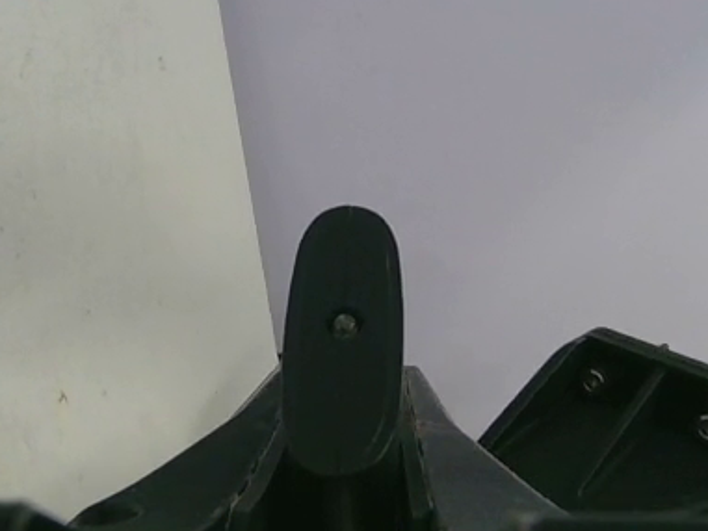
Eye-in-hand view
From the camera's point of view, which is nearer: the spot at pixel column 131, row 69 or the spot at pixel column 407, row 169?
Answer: the spot at pixel column 131, row 69
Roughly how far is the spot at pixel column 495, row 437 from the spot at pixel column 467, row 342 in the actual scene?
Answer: ~68.6cm
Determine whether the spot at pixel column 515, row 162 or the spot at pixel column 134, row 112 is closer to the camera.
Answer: the spot at pixel column 134, row 112
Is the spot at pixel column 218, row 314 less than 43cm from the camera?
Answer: no
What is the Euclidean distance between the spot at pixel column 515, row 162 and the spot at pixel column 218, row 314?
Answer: ~36.4cm
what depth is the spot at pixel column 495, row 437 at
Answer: ~16.7cm
